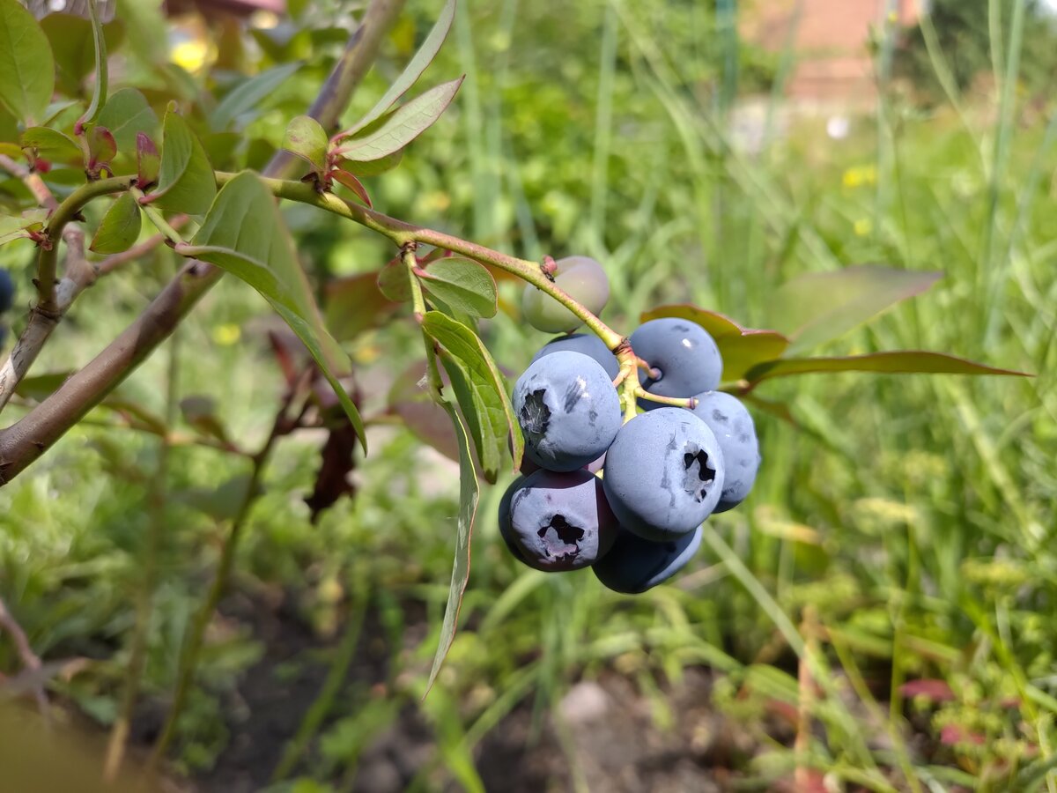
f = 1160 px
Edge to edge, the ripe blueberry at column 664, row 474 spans 1.6 centimetres.
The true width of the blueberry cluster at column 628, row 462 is 3.5 centimetres.
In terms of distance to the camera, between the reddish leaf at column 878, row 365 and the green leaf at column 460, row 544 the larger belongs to the reddish leaf.
